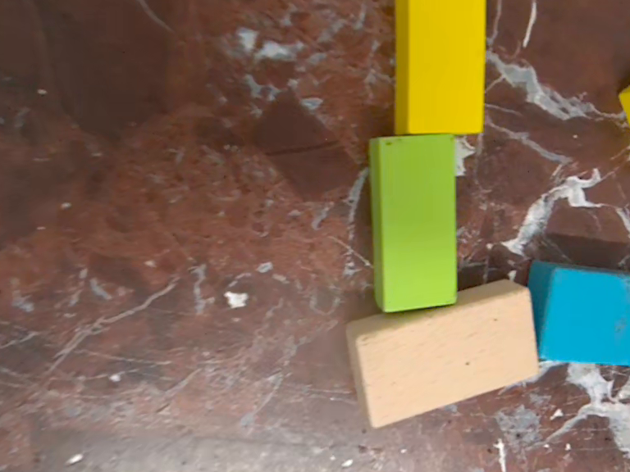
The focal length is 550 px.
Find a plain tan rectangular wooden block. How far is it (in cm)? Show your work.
Pixel: (440, 355)
Opposite edges: (355, 377), (533, 327)
Apparent size = sqrt((533 - 355)**2 + (377 - 327)**2) = 185 px
Real size ~ 6.2 cm
Distance from the camera = focal length * real size / apparent size = 550 * 6.2 / 185 = 18.4 cm
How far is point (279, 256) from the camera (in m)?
0.174
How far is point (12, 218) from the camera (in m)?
0.154
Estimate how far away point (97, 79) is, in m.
0.155
